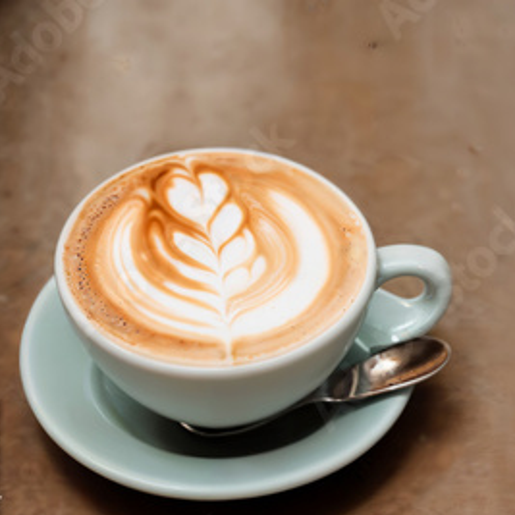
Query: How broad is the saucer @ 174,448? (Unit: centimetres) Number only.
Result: 12.0
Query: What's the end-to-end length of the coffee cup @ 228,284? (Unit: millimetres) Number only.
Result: 135
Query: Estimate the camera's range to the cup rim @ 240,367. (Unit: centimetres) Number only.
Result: 51.9
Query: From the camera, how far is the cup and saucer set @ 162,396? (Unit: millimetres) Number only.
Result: 531
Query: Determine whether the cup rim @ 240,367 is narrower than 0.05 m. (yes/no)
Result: no
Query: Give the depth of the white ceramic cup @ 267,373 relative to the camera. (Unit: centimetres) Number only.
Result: 52.3
